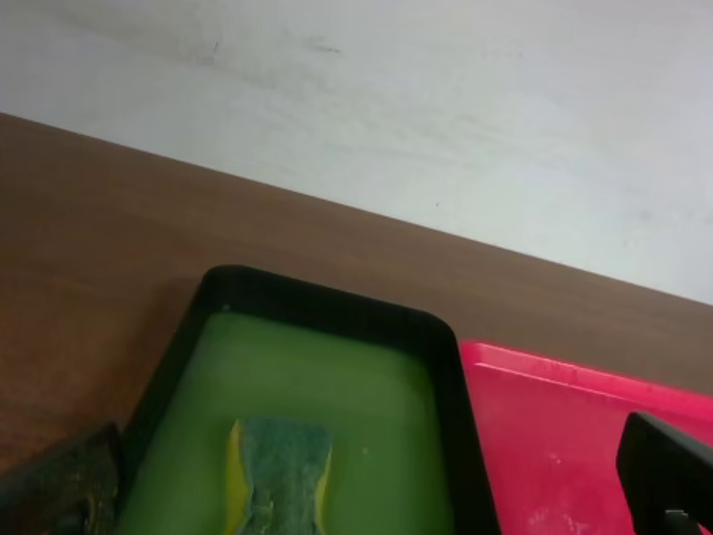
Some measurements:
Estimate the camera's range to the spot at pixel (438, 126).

Around 579 millimetres.

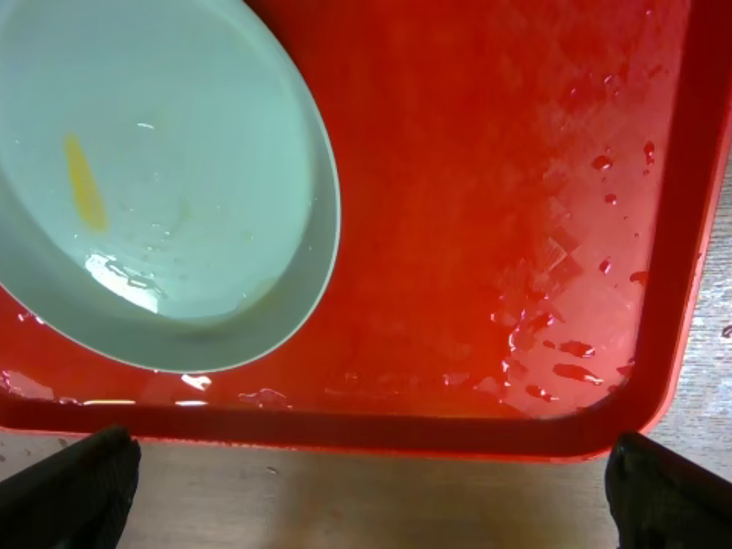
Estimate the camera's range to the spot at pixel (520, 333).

Around 228 millimetres.

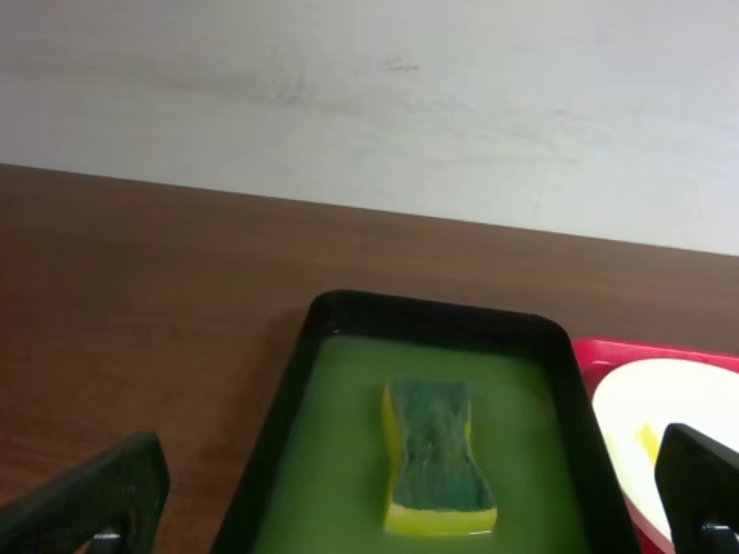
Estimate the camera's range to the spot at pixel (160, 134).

Around 619 millimetres.

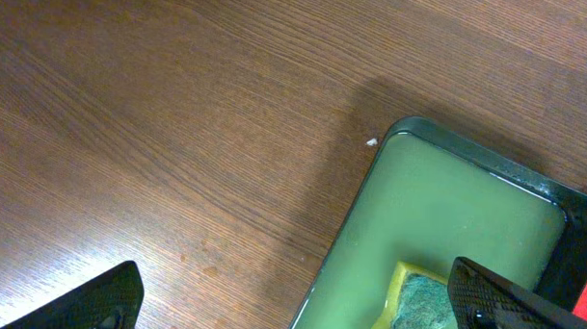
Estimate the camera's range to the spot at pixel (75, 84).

Around 324 millimetres.

